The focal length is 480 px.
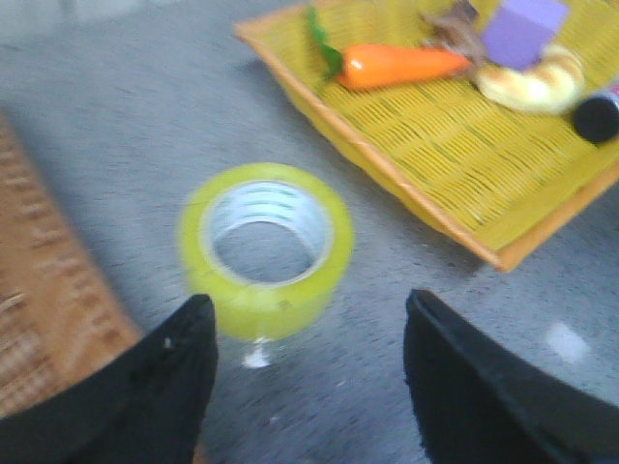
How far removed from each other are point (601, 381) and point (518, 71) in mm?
314

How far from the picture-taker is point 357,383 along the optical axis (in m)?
0.303

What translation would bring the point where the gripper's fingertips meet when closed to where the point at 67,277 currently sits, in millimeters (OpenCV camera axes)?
(-128, 1, 138)

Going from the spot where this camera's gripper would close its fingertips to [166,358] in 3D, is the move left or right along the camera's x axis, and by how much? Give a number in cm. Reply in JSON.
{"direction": "left", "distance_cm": 2.3}

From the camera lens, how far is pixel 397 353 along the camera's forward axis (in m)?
0.319

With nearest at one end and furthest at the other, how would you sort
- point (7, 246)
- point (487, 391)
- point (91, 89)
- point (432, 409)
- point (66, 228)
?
1. point (487, 391)
2. point (432, 409)
3. point (66, 228)
4. point (7, 246)
5. point (91, 89)

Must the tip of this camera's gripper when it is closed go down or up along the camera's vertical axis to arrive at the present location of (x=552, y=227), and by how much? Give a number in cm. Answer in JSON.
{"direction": "up", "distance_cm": 2.3}

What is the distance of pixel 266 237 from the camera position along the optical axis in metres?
0.358

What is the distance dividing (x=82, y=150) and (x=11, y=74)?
0.361 ft

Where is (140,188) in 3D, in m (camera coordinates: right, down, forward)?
(-0.129, -0.019, 0.365)

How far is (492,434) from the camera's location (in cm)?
6.9

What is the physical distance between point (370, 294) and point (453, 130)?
7.54 inches

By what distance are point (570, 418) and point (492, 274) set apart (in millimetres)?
323

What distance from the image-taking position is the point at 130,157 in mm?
381

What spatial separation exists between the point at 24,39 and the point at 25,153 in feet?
0.470

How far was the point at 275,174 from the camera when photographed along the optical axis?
1.095 feet

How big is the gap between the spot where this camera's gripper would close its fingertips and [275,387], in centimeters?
19.4

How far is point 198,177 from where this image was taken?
38.0 centimetres

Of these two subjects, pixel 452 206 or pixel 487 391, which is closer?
pixel 487 391

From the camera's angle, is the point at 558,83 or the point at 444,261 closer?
the point at 444,261

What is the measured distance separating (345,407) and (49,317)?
0.589 ft

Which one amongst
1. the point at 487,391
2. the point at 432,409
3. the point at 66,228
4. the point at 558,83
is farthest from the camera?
the point at 558,83

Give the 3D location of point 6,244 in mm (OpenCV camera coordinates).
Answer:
(-186, 19, 294)

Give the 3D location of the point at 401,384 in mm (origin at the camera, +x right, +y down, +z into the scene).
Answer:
(59, 110, 307)

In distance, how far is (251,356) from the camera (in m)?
0.304

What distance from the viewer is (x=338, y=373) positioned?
1.001 ft

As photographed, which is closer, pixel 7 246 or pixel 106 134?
pixel 7 246
